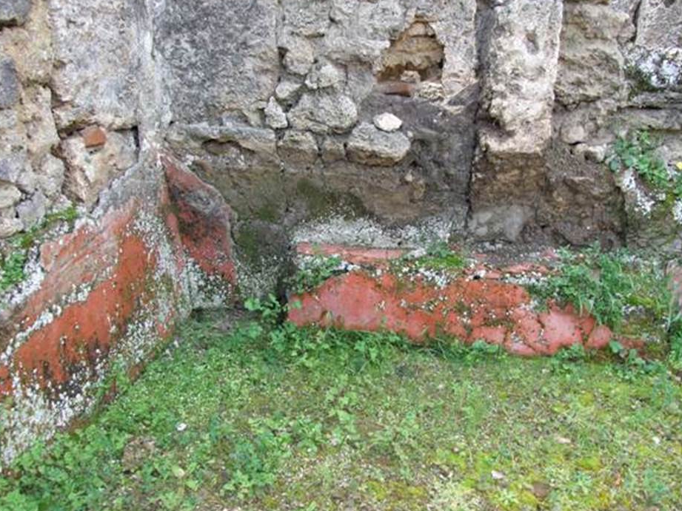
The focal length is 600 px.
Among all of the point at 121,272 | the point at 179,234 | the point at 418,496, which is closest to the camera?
the point at 418,496

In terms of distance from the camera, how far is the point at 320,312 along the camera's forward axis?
2.54m

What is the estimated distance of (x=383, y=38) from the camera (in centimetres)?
246

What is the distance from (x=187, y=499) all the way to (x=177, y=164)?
1.46m

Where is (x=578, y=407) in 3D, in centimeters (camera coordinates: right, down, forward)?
(87, 56, 219)

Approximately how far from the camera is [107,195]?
2.22 metres

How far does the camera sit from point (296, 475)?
1865 millimetres

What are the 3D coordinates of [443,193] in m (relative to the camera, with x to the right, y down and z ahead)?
(0.46, -0.28, 2.67)

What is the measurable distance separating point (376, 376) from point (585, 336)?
0.89 metres

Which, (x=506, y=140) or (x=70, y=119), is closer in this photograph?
(x=70, y=119)

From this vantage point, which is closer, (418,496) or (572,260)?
(418,496)

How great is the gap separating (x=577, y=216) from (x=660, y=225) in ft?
1.12

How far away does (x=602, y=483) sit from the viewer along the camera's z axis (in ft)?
6.07

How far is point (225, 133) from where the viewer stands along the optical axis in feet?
8.50

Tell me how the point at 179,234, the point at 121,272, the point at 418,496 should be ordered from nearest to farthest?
the point at 418,496
the point at 121,272
the point at 179,234

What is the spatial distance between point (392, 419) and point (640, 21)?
220 cm

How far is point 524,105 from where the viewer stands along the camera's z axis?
2475mm

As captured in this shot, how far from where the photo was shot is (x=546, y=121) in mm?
2541

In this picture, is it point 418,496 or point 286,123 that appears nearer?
point 418,496

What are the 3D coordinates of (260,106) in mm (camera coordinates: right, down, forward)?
(-345, -637, 2569)

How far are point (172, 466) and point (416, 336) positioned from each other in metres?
1.12

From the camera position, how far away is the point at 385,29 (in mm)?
2447

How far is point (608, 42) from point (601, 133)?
14.9 inches
